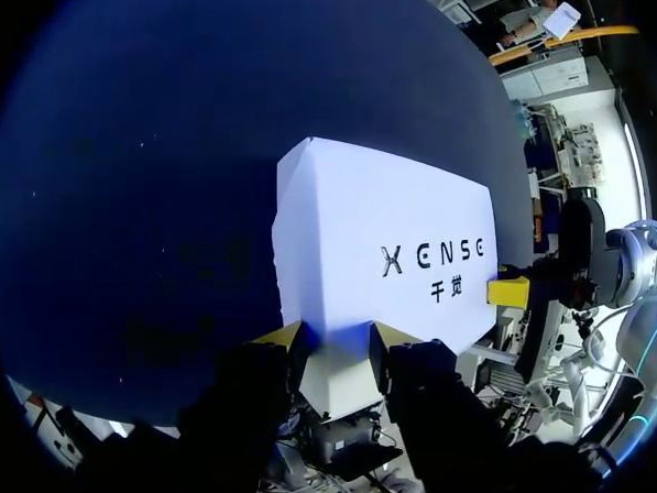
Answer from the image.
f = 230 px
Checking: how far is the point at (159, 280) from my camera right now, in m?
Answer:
0.102
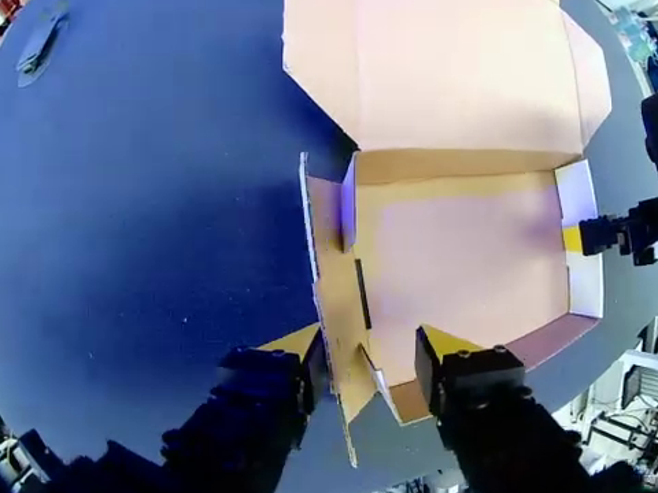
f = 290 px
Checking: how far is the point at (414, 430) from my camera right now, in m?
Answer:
0.177
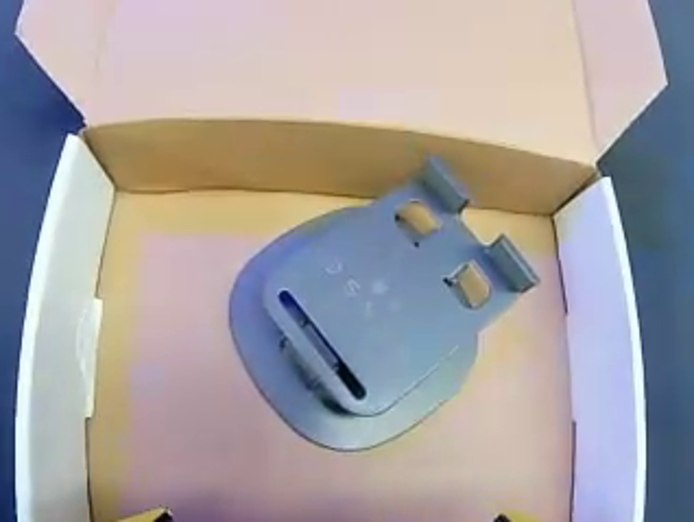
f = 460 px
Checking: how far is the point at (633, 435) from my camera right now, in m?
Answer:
0.123
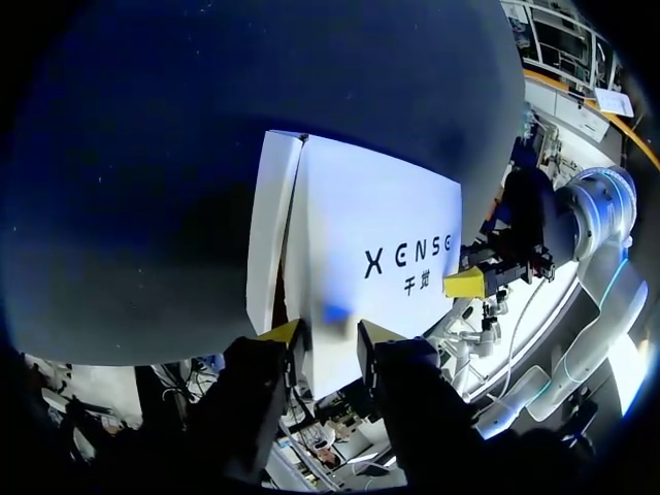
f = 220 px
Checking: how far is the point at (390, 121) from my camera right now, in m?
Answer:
0.153
